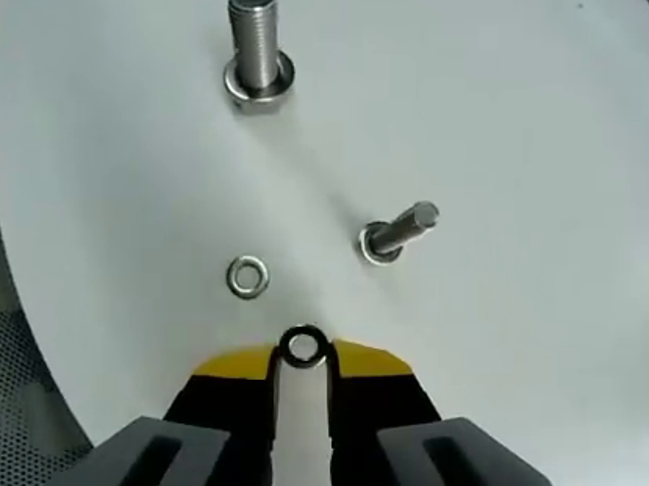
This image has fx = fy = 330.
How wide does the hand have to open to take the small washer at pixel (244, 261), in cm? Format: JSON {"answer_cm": 2.0}
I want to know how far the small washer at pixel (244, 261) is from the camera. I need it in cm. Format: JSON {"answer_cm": 15.1}
